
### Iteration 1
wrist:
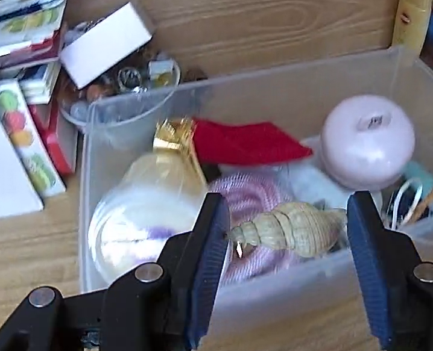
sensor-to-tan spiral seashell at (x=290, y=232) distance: 12.2 cm
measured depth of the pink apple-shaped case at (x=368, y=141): 20.3 cm
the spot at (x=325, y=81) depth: 27.5 cm

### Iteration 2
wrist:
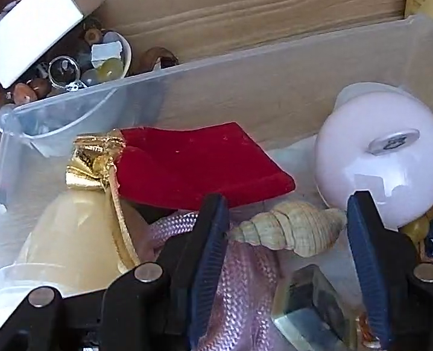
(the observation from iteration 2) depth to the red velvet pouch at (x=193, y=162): 15.9 cm
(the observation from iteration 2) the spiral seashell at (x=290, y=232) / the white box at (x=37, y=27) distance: 17.5 cm
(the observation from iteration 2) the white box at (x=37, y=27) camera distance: 18.4 cm
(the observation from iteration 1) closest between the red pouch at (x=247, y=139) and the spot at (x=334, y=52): The red pouch at (x=247, y=139)
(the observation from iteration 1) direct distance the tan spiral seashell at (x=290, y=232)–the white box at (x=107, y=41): 21.1 cm
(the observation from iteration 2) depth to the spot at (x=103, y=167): 13.8 cm
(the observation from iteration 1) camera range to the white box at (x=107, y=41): 26.0 cm
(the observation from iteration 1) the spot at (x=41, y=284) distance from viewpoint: 24.2 cm
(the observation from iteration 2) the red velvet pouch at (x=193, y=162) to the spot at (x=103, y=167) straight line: 4.0 cm
